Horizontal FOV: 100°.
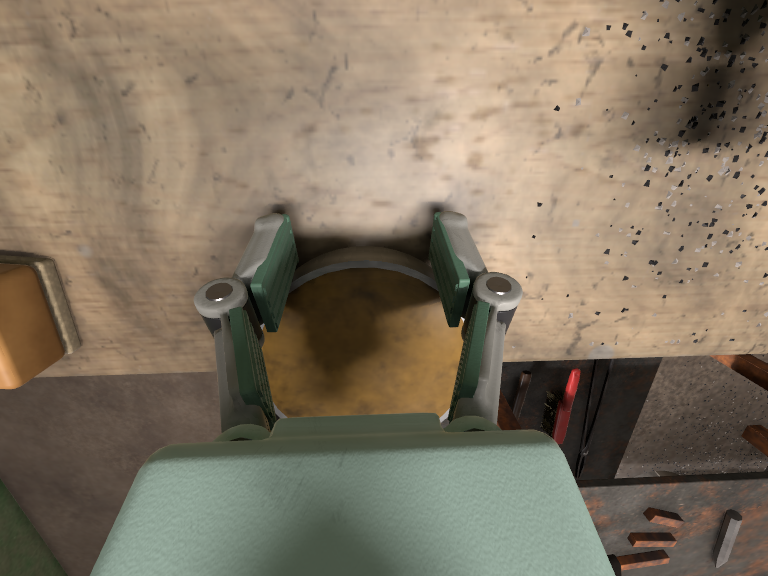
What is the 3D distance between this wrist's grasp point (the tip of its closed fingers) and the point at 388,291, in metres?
0.021

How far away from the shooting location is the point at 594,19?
0.126 metres

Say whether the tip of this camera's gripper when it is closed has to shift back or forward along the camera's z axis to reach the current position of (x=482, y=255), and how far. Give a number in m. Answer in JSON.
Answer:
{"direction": "forward", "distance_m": 0.027}

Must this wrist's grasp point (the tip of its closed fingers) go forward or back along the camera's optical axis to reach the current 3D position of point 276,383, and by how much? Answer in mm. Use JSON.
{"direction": "forward", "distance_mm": 22}

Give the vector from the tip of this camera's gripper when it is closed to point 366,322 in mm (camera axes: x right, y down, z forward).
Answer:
(1, 31, 13)

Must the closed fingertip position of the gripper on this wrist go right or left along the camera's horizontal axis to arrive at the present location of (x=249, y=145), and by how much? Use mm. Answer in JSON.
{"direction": "left", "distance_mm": 49}

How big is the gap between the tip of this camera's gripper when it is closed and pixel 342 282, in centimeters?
1.6

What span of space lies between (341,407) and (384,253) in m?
0.083

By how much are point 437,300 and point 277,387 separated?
89 mm

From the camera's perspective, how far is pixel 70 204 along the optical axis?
144mm

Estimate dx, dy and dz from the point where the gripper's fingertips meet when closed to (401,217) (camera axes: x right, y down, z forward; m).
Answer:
(0.017, -0.018, 0.017)

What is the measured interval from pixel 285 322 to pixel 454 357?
81mm

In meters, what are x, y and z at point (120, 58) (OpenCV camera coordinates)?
(-0.101, -0.088, 0.124)

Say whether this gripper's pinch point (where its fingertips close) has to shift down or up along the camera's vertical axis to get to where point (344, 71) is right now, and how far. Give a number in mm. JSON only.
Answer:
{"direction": "up", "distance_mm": 71}

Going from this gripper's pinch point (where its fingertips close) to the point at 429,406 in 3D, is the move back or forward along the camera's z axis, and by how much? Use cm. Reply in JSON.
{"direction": "forward", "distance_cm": 3.3}

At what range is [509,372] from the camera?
91.9cm

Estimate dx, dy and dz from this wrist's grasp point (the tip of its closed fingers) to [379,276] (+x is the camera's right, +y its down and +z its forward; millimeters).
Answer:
(7, 10, 4)

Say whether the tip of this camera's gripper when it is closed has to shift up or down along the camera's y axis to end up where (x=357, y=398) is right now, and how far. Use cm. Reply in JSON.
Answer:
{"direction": "down", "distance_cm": 7.2}

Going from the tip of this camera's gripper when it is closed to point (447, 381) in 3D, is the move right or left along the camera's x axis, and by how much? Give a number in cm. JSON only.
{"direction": "right", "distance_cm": 4.0}

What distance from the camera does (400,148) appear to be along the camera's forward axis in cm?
14.1
